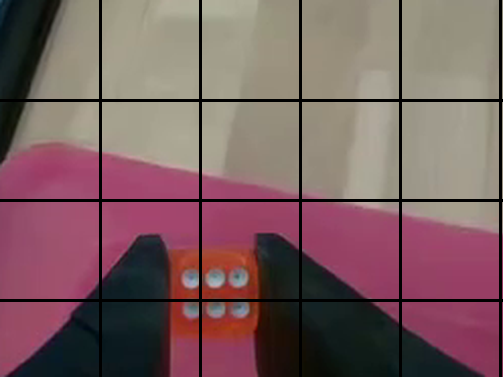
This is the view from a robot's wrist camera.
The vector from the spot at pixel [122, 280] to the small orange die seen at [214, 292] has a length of 0.016m.
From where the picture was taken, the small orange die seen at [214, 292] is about 0.097m away.
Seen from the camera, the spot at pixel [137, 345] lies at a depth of 0.069m.
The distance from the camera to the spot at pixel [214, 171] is 0.277m.
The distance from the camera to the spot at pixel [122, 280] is 0.086m.
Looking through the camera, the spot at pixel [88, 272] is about 0.257m away.
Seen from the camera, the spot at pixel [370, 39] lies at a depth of 0.289m.
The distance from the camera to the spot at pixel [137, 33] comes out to 0.309m.
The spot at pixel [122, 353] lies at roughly 0.067m from the camera.
